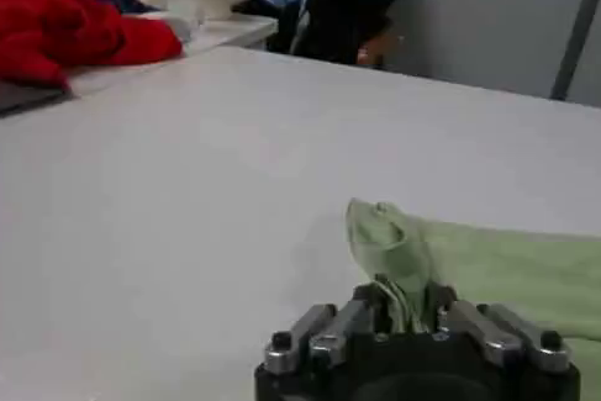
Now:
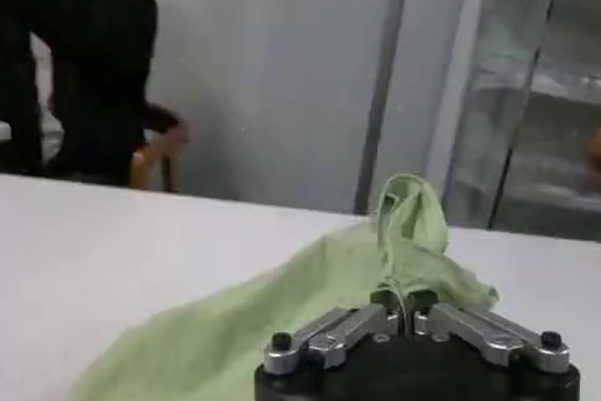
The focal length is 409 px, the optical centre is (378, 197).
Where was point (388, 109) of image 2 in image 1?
out of view
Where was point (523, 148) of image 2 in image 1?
out of view
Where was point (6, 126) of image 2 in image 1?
[276, 21]
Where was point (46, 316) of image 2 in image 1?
[403, 170]
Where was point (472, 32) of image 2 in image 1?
out of view
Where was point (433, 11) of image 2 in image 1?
out of view
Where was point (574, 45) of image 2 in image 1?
out of view
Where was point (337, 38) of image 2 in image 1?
out of view
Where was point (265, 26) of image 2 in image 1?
out of view
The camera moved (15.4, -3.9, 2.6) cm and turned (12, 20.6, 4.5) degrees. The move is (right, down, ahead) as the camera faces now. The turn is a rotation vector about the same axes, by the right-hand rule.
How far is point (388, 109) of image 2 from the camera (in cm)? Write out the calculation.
In image 1: out of view, so can't triangulate
Depth ≈ 189.0 cm
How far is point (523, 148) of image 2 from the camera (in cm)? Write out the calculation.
In image 1: out of view, so can't triangulate
Depth ≈ 185.9 cm
